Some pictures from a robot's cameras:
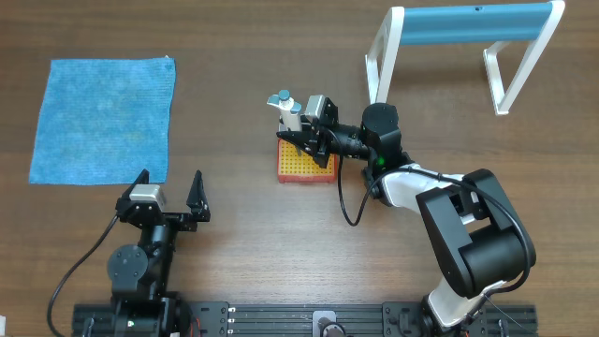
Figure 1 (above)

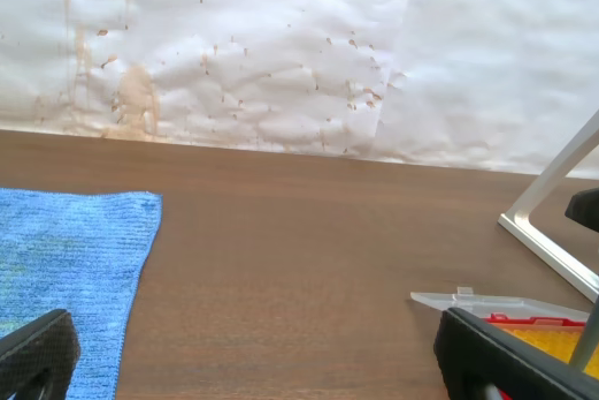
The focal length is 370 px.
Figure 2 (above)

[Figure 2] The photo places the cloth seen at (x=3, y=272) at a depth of 32.2 centimeters.
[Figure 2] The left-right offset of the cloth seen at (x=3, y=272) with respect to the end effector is 22.5 centimeters to the left.
